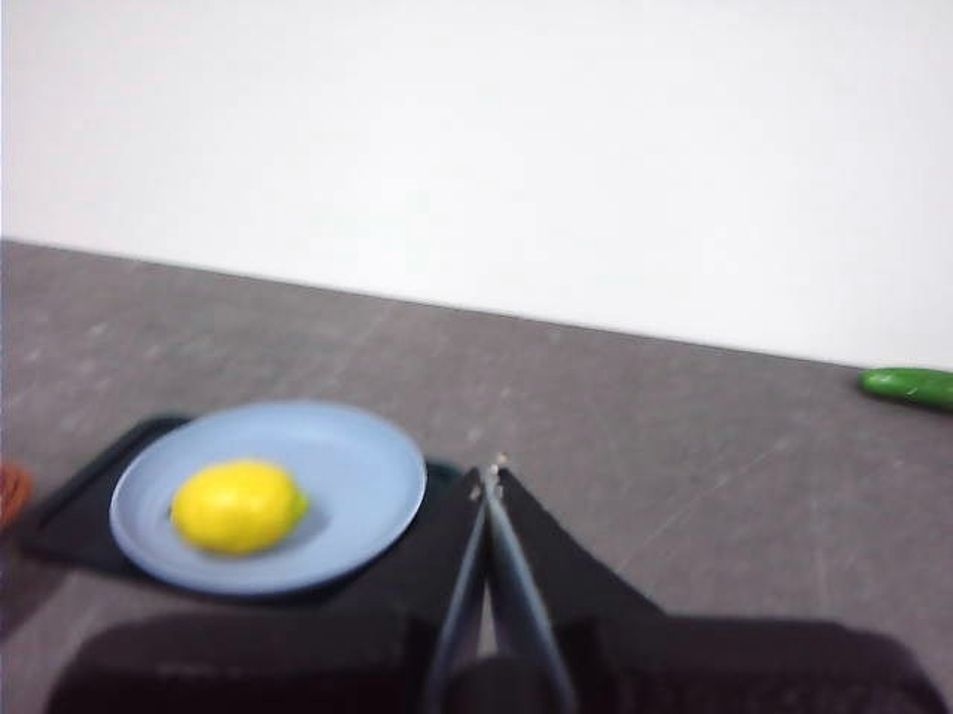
Q: From where this photo was taken, how far away is the lemon at column 238, row 506?
A) 157.0 cm B) 309.9 cm C) 79.5 cm D) 40.3 cm
A: D
Q: Looking at the lemon at column 238, row 506, how wide is it?
A) 10.8 cm B) 5.7 cm
A: B
